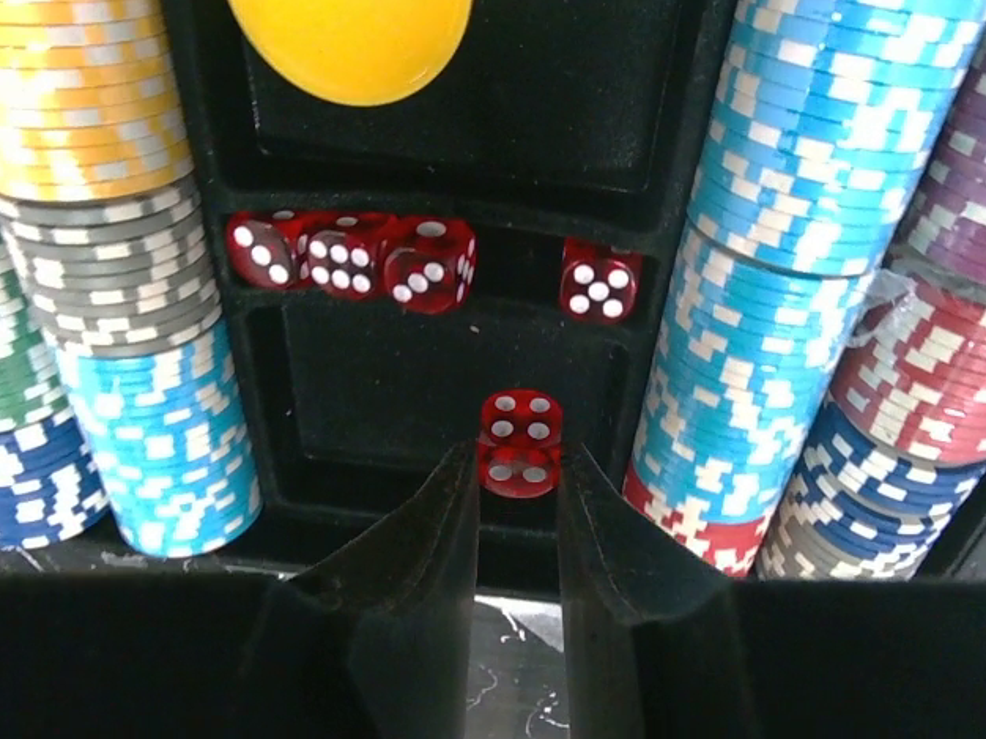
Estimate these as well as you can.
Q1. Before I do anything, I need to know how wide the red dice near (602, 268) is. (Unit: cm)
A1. 1.7 cm

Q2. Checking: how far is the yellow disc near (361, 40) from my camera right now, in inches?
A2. 5.4 in

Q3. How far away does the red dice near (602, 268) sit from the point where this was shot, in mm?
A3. 150 mm

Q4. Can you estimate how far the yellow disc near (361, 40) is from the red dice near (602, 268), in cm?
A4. 6.8 cm

